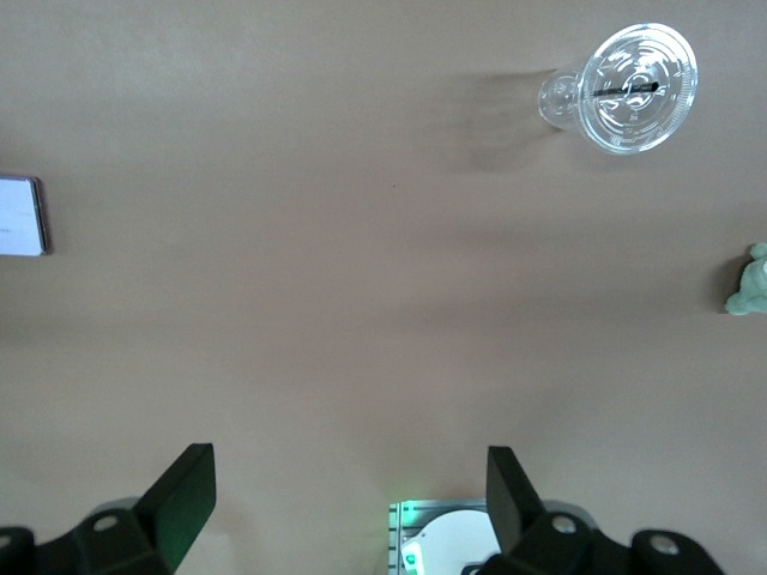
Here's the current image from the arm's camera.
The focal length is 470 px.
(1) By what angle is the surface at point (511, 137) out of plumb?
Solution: 90 deg.
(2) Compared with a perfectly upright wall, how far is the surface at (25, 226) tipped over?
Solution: 88 deg.
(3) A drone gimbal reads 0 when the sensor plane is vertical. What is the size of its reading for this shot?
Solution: 70 deg.
